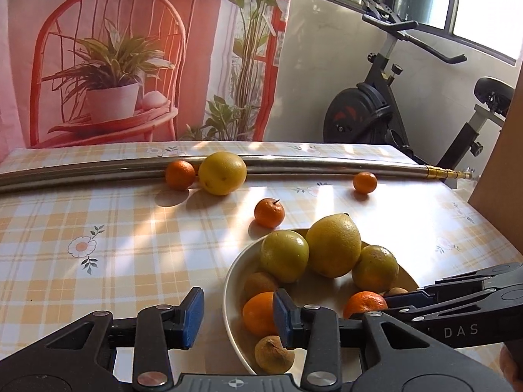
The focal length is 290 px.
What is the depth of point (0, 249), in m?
0.23
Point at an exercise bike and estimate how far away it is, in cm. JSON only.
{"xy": [362, 114], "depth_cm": 121.7}
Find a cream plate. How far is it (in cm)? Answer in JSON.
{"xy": [330, 293], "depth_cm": 25.3}
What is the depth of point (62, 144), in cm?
53.4
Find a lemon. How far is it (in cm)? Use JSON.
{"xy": [221, 173], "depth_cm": 33.4}
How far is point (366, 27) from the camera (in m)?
1.25
